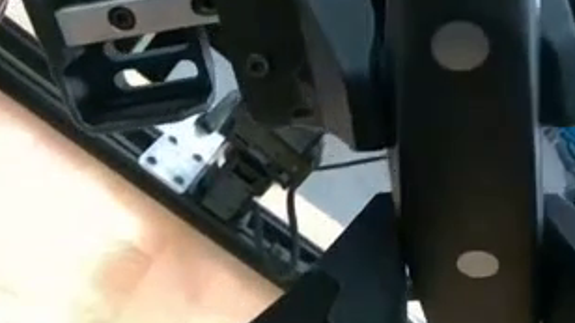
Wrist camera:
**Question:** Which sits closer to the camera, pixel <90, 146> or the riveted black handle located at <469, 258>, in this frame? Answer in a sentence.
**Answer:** Comparing how far pixel <90, 146> and the riveted black handle located at <469, 258> are from the camera, the nearer is the riveted black handle located at <469, 258>.

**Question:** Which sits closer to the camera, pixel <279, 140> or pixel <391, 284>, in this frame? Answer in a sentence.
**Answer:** Comparing how far pixel <279, 140> and pixel <391, 284> are from the camera, the nearer is pixel <391, 284>.

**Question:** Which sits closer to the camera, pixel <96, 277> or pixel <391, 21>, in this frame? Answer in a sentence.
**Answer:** Comparing how far pixel <96, 277> and pixel <391, 21> are from the camera, the nearer is pixel <391, 21>.

